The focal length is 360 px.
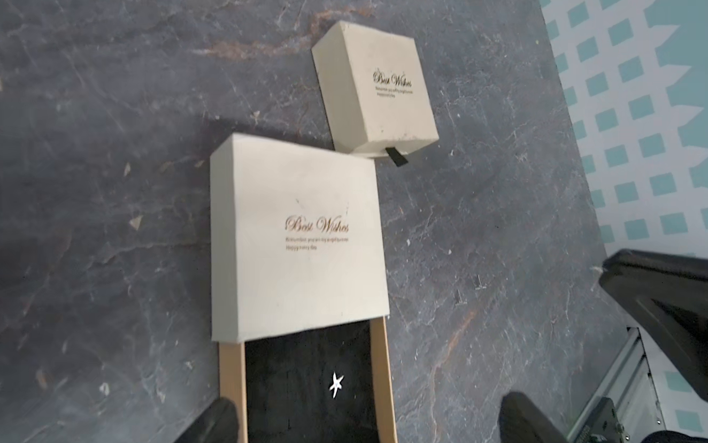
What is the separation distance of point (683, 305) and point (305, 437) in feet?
0.622

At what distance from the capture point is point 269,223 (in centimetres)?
17.8

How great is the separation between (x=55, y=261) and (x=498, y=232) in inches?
14.06

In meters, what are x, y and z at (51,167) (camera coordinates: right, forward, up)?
(-0.129, 0.157, 0.022)

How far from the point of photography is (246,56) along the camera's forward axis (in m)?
0.227

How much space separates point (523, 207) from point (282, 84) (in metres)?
0.319

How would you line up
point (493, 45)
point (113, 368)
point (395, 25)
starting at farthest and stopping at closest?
point (493, 45) → point (395, 25) → point (113, 368)

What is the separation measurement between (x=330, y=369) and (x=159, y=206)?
12.1cm

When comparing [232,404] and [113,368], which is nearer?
[232,404]

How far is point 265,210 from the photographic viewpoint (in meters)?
0.178

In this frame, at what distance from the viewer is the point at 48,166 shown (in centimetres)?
15.7

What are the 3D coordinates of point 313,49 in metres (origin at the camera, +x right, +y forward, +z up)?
(-0.029, 0.259, 0.117)

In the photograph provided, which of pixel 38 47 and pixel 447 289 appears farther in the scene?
pixel 447 289

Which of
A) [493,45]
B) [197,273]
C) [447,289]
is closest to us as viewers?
[197,273]

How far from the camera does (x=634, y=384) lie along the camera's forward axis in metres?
0.543

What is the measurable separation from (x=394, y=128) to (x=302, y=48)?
0.283 feet

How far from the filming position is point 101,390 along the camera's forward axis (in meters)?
0.154

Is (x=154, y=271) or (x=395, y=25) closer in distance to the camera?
(x=154, y=271)

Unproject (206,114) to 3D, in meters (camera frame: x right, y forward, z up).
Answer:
(-0.083, 0.204, 0.057)

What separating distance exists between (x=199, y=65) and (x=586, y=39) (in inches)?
26.28

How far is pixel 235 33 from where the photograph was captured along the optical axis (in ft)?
0.736

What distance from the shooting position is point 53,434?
0.143 m

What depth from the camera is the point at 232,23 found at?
0.736ft
